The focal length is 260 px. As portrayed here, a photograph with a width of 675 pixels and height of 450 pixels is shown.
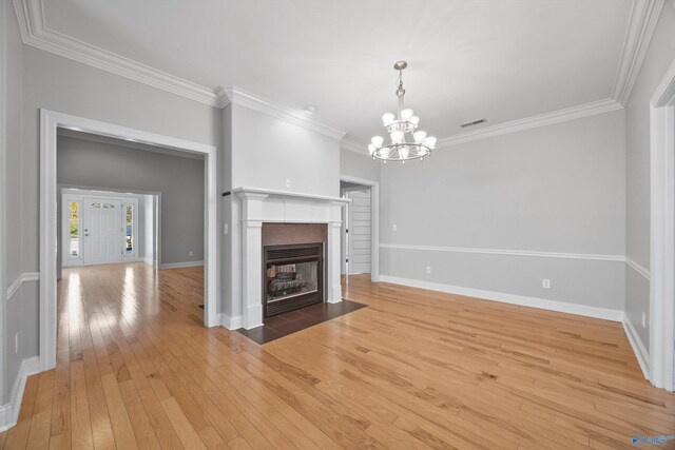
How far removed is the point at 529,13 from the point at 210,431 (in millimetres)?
3634

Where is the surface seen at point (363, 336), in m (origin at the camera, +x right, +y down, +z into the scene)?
(0.28, 1.22, 2.88)

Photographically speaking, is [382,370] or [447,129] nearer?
[382,370]

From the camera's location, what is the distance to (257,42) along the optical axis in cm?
236

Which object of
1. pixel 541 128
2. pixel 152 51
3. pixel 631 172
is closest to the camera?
pixel 152 51

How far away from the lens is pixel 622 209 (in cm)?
336

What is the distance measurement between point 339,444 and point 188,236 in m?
7.67

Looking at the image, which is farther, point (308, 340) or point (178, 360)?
point (308, 340)

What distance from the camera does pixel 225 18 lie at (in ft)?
6.84

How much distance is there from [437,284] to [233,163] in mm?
3994

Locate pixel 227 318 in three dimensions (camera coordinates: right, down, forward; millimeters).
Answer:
(-1320, 1124, 3154)

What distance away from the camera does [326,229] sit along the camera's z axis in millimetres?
4207

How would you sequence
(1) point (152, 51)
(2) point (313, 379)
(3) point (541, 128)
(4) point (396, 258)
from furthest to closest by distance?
(4) point (396, 258)
(3) point (541, 128)
(1) point (152, 51)
(2) point (313, 379)

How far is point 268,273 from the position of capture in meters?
3.60

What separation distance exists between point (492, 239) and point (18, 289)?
541 centimetres

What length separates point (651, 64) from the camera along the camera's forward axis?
2119 millimetres

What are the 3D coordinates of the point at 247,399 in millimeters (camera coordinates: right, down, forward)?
(-627, 1217, 1830)

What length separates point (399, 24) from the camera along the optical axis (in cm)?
212

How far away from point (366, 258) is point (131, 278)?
17.9ft

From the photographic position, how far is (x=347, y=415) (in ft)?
5.50

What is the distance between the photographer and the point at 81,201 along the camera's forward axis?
8.02 metres

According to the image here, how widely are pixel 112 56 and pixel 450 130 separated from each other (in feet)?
14.7

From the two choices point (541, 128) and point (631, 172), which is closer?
point (631, 172)
